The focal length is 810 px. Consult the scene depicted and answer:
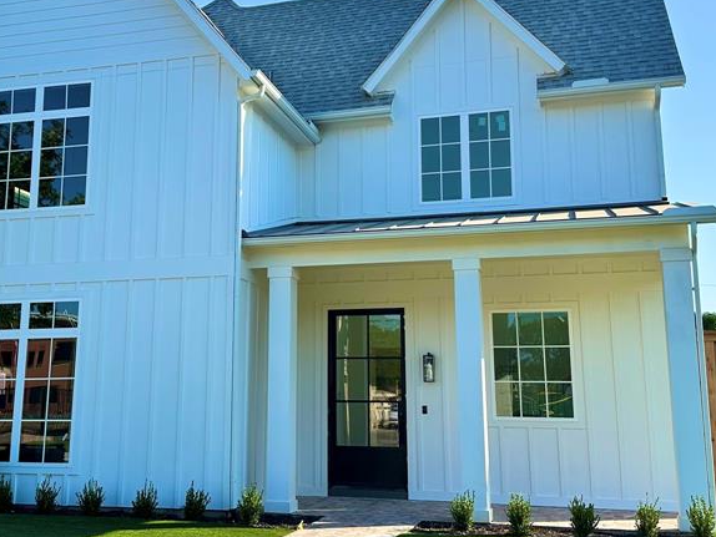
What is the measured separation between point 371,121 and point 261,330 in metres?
3.83

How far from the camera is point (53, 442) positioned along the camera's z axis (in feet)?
35.2

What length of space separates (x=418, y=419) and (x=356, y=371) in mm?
1170

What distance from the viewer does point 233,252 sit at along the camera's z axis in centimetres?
1048

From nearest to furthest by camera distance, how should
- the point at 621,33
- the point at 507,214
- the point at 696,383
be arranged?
the point at 696,383, the point at 507,214, the point at 621,33

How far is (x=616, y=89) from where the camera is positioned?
12.1m

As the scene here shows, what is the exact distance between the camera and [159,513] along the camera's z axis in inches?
397

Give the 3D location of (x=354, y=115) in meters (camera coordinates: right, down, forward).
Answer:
(-0.06, -2.43, 12.79)

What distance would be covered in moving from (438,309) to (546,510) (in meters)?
3.09

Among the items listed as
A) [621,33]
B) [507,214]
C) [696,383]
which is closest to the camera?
[696,383]

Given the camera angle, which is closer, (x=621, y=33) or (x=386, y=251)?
(x=386, y=251)

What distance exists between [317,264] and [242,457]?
2671 mm

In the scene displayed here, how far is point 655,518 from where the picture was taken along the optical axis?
347 inches

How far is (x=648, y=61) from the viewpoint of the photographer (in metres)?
12.5

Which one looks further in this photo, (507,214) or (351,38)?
(351,38)

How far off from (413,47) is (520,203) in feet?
10.0

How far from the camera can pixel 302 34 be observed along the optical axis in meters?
15.4

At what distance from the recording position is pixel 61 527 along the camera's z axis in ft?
30.3

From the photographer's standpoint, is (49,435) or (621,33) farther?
(621,33)

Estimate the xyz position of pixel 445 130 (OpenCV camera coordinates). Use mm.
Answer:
(1350, -2167, 12745)

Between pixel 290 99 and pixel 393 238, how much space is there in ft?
14.8

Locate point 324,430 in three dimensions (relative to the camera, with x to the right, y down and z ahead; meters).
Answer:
(-0.51, 2.42, 12.24)

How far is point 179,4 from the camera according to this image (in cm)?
1091
